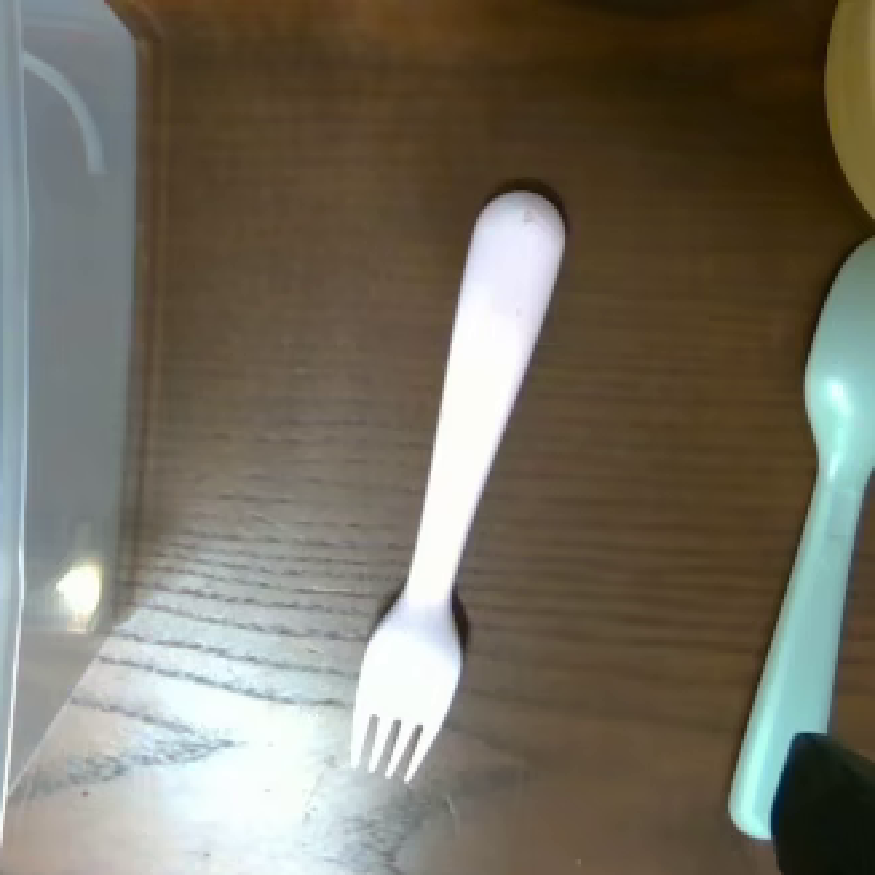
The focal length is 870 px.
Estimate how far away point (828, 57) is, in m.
0.195
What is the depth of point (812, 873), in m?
0.087
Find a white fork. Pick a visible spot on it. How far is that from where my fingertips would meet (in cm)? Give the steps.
Where the fingertips would meet: pixel (356, 797), depth ≈ 9.5 cm
White fork: pixel (410, 667), depth ≈ 22.7 cm
Forward = object depth - fingertip depth = 22.7 - 9.5 = 13.2 cm
Right of the fingertips ≈ 1.4 cm
Down from the fingertips ≈ 1.5 cm
Distance = sqrt(forward^2 + right^2 + down^2) = sqrt(13.2^2 + 1.4^2 + 1.5^2) = 13.4 cm
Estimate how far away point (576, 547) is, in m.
0.225
